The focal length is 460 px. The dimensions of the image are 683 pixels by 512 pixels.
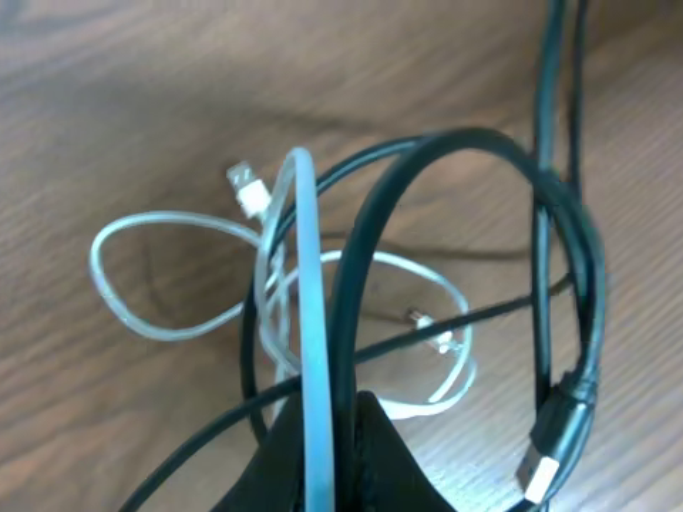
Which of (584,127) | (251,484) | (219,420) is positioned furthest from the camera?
(584,127)

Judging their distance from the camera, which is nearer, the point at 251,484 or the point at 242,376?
the point at 251,484

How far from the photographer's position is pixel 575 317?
0.231 m

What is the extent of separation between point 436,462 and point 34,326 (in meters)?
0.209

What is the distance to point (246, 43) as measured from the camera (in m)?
0.272

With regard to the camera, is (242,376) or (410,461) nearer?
(410,461)

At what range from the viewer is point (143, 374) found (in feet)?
0.736

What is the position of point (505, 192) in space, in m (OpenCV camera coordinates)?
(0.088, -0.034, 0.247)

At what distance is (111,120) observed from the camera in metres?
0.260

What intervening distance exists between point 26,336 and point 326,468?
22.6 centimetres

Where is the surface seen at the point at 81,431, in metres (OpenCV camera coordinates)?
(-0.125, 0.084, 0.218)

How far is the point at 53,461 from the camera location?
0.704ft

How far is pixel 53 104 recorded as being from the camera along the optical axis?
10.32 inches

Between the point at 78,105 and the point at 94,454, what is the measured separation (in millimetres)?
190

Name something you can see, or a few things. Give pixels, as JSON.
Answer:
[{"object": "cables", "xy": [474, 138]}, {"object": "white cord", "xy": [309, 313]}]

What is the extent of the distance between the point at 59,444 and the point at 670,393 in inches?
11.57

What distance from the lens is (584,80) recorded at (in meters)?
0.265

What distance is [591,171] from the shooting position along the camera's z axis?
0.251 metres
